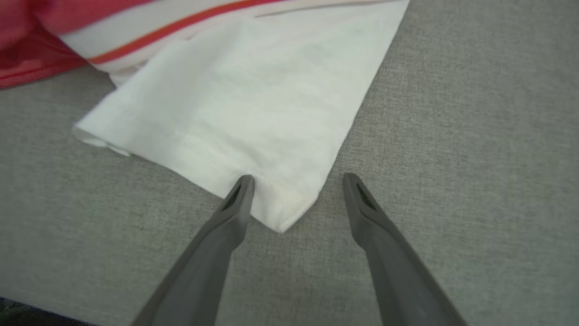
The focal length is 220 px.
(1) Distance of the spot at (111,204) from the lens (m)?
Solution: 0.102
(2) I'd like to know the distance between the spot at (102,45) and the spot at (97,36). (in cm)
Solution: 0.3
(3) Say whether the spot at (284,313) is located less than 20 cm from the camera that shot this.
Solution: yep
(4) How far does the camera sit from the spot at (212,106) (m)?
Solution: 0.101
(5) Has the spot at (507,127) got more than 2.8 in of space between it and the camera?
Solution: yep
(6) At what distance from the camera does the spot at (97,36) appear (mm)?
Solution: 82
